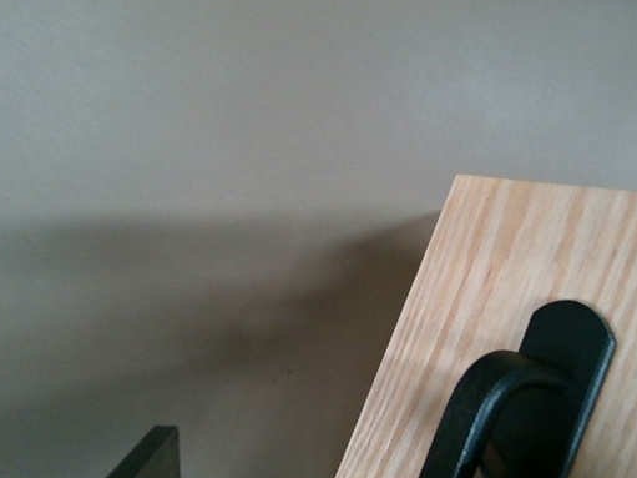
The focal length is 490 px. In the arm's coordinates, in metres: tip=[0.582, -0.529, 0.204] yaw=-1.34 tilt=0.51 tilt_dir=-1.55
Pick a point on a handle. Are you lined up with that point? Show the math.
Handle: at (479, 437)
Where the gripper would land: (195, 267)
Error right in the image ≈ 0.027 m
Error up in the image ≈ 0.011 m, after correcting for the viewing angle (in raw pixels, the point is below the landing spot)
Image right, in the arm's axes = (cos(yaw), sin(yaw)) = (cos(-1.34), sin(-1.34)) = (0.229, -0.973)
Image up, in the arm's axes = (-sin(yaw), cos(yaw)) = (0.973, 0.229)
Move = error right × image right + error up × image up = 0.027 × (0.229, -0.973) + 0.011 × (0.973, 0.229) = (0.017, -0.024) m
Target = tip + move = (0.582, -0.529) + (0.017, -0.024) = (0.599, -0.553) m
Distance to move = √(0.017² + (-0.024)²) = 0.029 m
Lined up (within 0.02 m)? 0.029 ≥ 0.02, so no
